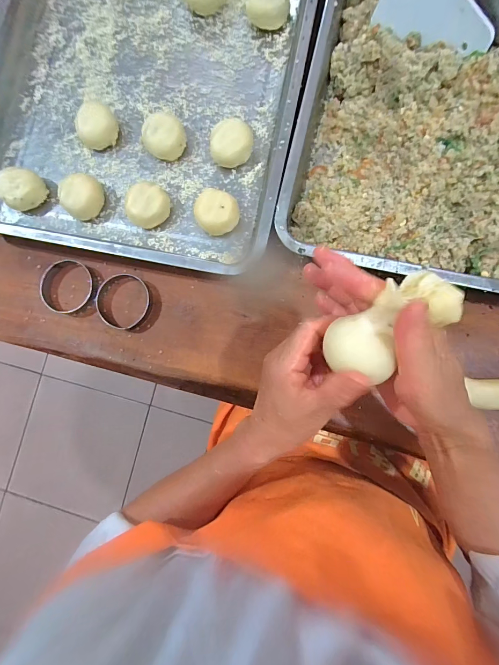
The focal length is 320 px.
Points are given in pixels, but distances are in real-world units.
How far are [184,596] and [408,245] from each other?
0.346 metres

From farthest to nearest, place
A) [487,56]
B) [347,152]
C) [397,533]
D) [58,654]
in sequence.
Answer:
[347,152] → [487,56] → [397,533] → [58,654]

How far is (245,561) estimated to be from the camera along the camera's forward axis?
0.217 metres

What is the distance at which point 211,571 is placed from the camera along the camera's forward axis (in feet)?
0.700

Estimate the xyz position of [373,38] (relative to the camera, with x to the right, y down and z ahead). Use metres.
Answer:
(0.137, -0.326, 0.349)

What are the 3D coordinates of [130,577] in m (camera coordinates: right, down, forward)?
(-0.082, 0.169, 0.218)

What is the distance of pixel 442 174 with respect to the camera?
30.7cm

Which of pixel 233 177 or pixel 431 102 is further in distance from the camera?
pixel 233 177

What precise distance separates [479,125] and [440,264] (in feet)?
0.432

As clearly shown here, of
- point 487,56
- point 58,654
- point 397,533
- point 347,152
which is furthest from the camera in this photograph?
point 347,152

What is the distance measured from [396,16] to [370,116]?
0.095 meters

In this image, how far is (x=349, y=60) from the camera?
14.27 inches

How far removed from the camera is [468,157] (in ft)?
0.983

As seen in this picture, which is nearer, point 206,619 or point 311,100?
point 206,619

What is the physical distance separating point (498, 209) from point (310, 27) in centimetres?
29.0

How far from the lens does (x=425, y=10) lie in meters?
0.315

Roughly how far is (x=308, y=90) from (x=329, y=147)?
0.063 metres

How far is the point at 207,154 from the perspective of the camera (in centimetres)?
38.4

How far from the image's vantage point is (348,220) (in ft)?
1.114

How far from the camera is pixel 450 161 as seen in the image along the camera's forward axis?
30.3 cm

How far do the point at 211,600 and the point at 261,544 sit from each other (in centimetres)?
5.0

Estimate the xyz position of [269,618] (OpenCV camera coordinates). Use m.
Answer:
(0.011, 0.160, 0.177)

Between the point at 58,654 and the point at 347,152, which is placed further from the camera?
the point at 347,152
